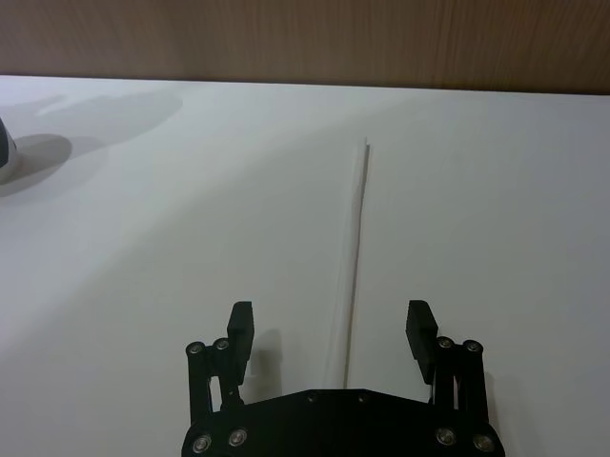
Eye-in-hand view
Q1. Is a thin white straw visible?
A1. Yes.

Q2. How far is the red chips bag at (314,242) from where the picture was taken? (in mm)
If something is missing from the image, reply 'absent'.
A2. absent

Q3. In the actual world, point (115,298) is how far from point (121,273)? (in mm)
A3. 18 mm.

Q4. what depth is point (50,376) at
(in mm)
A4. 184 mm.

